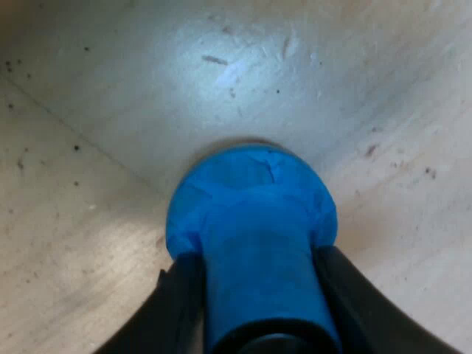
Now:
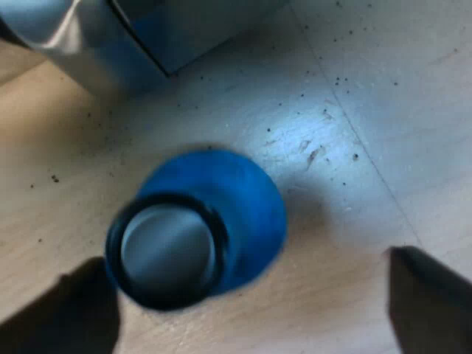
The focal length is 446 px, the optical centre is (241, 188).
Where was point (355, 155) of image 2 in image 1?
[76, 146]
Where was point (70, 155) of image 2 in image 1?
out of view
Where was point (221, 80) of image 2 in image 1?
out of view
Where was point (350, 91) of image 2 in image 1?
[32, 70]
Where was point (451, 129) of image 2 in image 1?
[183, 82]
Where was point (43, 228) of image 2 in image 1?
out of view
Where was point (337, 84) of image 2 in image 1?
[10, 67]
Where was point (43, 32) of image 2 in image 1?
out of view
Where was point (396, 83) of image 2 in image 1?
[88, 45]
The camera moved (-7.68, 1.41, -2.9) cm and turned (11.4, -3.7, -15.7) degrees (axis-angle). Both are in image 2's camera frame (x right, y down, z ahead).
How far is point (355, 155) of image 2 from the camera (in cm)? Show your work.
Match in image 1: (76, 146)
Lens distortion: small
With the camera's turn undone = (76, 146) rotated by (-11.4, 3.7, 15.7) degrees = (114, 196)
Disparity in x = 114 - 355 = -241 px
Pixels from centre = 114 - 241 = -127 px
Depth = (focal length * move right - pixels from centre * move ahead) / disparity = (446 * (-7.68) - (-127) * (-2.9)) / (-241) = (-3425.28 - 368.3) / (-241) = -3793.58 / (-241) = 15.7 cm
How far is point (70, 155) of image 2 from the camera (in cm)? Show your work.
Match in image 1: out of view, so can't triangulate
Depth by eye ≈ 15.2 cm
